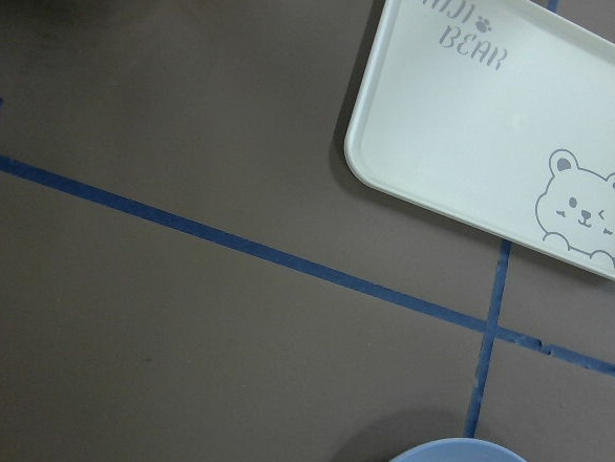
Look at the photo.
Query: how far between the spot at pixel x=489, y=347 and the spot at pixel x=429, y=280
Answer in mm.
Result: Straight line: 74mm.
Query: Is the distance from the camera to the spot at pixel x=429, y=280 smaller than the distance from the camera to the spot at pixel x=103, y=201? Write 1 for yes and 0 for no.
Result: 0
Query: Which has the larger depth value, the spot at pixel x=508, y=118 or the spot at pixel x=394, y=425?
Result: The spot at pixel x=508, y=118, by depth.
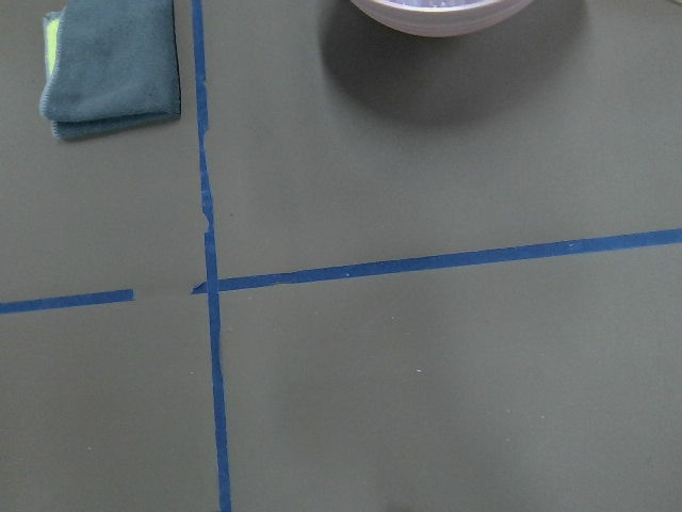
Query: how far between the spot at pixel x=506, y=128 and the spot at pixel x=101, y=208
Answer in mm.
Result: Straight line: 343mm.
Query: Is the distance from the camera to the spot at pixel x=490, y=339 smaller than the distance from the camera to the spot at pixel x=101, y=208? Write 1 for yes and 0 for no.
Result: 1
Query: Which has the larger depth value, the spot at pixel x=162, y=339 or the spot at pixel x=621, y=288?
Result: The spot at pixel x=162, y=339, by depth.
